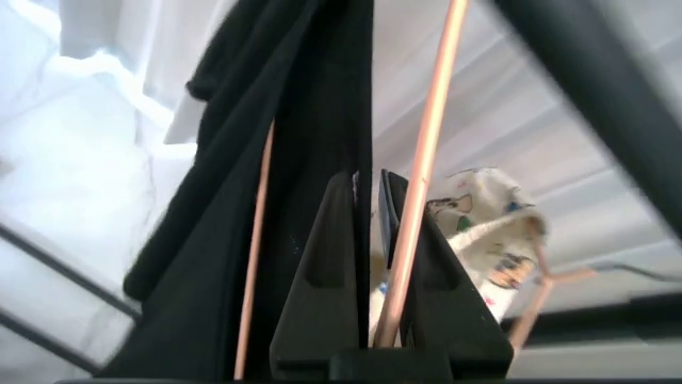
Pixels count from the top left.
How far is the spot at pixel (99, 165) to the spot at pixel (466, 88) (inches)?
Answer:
40.8 inches
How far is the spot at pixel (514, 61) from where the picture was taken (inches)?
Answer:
25.8 inches
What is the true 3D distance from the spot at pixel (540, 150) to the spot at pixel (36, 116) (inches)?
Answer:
52.4 inches
